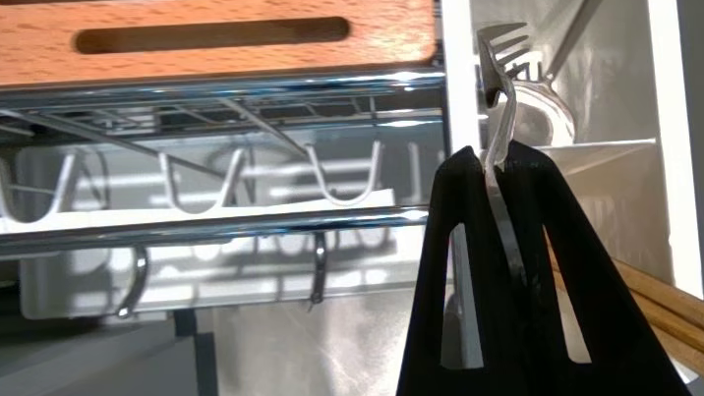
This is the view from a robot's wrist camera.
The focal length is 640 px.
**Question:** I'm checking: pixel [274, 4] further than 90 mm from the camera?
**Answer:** yes

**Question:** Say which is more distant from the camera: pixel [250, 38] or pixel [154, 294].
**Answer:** pixel [154, 294]

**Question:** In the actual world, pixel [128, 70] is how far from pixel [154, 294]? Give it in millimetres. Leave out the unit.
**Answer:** 425

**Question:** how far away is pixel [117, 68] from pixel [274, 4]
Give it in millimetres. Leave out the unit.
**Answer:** 54

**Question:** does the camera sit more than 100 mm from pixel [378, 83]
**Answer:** yes

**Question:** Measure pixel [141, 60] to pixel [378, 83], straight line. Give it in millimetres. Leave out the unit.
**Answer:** 77

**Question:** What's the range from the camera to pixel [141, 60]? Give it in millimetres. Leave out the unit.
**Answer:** 221

